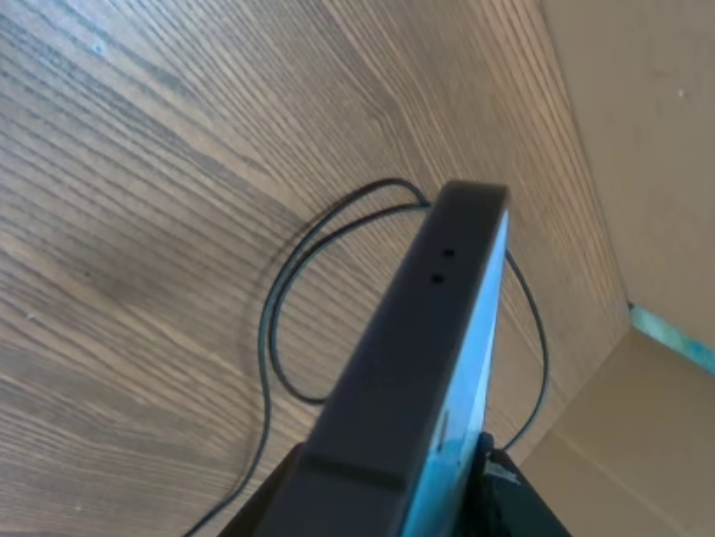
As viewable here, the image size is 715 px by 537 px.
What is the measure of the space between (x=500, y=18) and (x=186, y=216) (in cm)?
28.1

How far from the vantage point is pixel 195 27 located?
1.029ft

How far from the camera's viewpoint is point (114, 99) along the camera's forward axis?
1.008 feet

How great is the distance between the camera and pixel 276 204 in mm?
395

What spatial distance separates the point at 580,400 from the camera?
87.5 cm

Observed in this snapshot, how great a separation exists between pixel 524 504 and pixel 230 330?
367 mm

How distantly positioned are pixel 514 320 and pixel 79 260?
47.4 centimetres

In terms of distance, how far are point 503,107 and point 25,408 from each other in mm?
415

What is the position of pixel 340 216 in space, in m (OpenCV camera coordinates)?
(-0.012, -0.039, 0.433)

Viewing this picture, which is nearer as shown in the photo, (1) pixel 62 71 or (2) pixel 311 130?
(1) pixel 62 71

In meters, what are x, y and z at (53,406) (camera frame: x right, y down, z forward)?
(-0.188, 0.086, 0.366)

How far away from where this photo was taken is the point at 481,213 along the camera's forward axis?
102 mm

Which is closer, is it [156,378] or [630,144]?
[156,378]

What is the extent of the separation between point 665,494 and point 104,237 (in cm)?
78.1

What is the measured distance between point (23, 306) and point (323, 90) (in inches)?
8.59

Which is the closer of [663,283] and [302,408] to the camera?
[302,408]

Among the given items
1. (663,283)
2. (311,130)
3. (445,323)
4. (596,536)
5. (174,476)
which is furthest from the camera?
(596,536)

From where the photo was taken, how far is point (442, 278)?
0.292 ft

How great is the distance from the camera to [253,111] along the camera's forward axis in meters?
0.354

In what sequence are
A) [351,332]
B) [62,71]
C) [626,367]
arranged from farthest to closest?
[626,367] → [351,332] → [62,71]

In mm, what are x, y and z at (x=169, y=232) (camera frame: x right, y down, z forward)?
(-115, -22, 359)

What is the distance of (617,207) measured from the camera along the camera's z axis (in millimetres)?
634

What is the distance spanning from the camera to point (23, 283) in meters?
0.323
